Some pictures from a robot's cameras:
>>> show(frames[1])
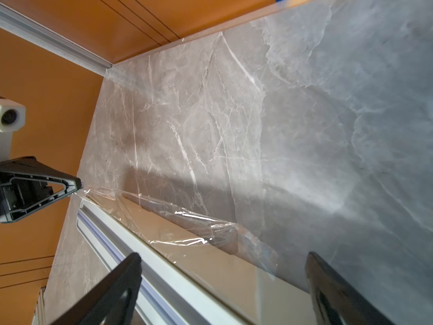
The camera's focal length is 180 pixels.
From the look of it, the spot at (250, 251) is 16.2 cm from the camera.
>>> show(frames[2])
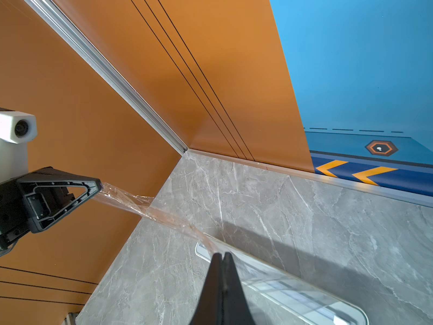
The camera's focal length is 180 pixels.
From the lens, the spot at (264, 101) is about 40.8 cm away.
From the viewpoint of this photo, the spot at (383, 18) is 20.3 cm away.
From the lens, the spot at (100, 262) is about 74.7 cm away.
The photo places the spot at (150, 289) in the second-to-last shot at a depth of 14.2 cm.
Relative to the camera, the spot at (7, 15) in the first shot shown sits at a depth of 45.3 cm.
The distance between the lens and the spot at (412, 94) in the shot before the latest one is 10.8 cm.
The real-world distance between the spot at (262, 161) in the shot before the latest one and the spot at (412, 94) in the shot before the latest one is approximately 10.7 cm.
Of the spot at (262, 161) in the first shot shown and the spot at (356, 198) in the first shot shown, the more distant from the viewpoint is the spot at (262, 161) in the first shot shown.
